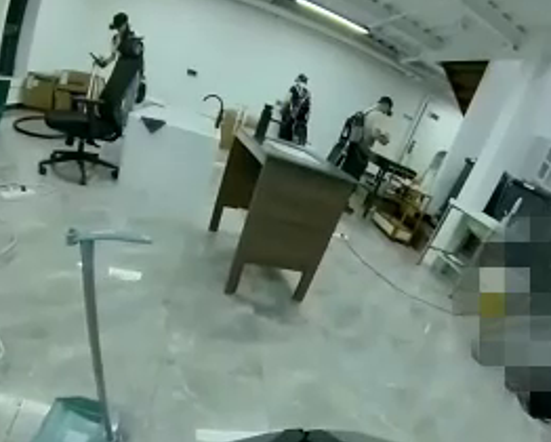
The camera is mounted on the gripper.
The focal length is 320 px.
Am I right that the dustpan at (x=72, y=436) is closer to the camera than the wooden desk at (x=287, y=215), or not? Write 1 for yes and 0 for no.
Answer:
1
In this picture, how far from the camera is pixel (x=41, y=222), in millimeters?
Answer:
approx. 1649 millimeters
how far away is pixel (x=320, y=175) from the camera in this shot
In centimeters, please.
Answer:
approx. 148.6 centimeters
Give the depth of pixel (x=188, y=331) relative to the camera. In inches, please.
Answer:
approx. 49.7 inches
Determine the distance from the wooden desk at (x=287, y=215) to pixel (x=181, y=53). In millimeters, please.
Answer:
approx. 4981 millimeters
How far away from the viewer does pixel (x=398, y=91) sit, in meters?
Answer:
approx. 5.628 meters
